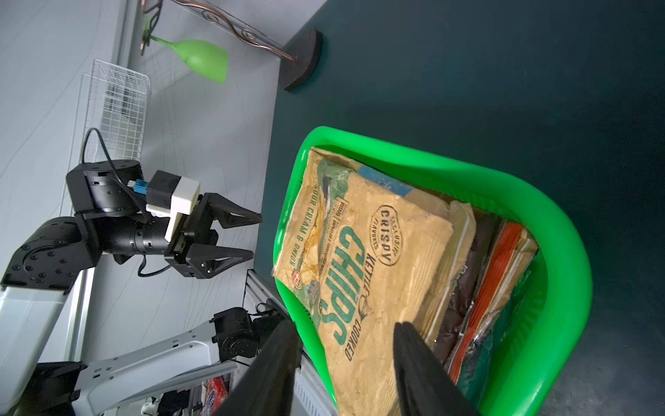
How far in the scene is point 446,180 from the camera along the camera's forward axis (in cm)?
19.7

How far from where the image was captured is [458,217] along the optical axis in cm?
16.1

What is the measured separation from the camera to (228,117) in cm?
73.9

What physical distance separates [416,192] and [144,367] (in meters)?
0.51

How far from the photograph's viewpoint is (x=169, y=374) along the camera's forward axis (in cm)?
41.6

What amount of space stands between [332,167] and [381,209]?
0.11m

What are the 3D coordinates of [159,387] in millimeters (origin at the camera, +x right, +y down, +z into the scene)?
(-366, 348, 470)

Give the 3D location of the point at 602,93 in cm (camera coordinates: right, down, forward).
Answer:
(22.0, -8.6, 19.5)

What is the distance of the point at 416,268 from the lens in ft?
0.56

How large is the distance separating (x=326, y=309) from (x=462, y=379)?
139 millimetres

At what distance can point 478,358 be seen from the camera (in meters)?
0.20

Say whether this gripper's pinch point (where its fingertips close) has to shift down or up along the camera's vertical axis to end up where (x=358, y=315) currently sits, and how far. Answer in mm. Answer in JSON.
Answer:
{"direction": "down", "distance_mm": 49}

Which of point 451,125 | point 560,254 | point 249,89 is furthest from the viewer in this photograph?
point 249,89

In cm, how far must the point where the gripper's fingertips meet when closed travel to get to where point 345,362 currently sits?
16.6

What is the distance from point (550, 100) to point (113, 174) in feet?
1.63

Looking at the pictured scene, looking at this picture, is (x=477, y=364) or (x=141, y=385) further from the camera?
(x=141, y=385)

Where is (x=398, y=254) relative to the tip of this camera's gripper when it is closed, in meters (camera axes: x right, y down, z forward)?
(0.046, -0.012, 0.091)

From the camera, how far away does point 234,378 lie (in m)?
0.76

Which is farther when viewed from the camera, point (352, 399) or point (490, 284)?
point (352, 399)

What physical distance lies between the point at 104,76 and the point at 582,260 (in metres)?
0.90

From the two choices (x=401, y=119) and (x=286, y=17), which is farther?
(x=286, y=17)

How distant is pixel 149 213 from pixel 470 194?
0.39 m

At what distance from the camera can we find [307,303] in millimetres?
330

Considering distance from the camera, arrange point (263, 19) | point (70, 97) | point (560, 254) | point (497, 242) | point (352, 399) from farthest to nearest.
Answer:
point (263, 19)
point (70, 97)
point (352, 399)
point (497, 242)
point (560, 254)

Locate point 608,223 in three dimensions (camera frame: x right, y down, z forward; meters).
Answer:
(0.212, 0.016, 0.183)

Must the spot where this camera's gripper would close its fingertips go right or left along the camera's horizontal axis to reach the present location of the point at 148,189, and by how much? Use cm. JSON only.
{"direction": "left", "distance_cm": 23.2}

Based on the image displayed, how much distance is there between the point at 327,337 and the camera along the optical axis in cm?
26.0
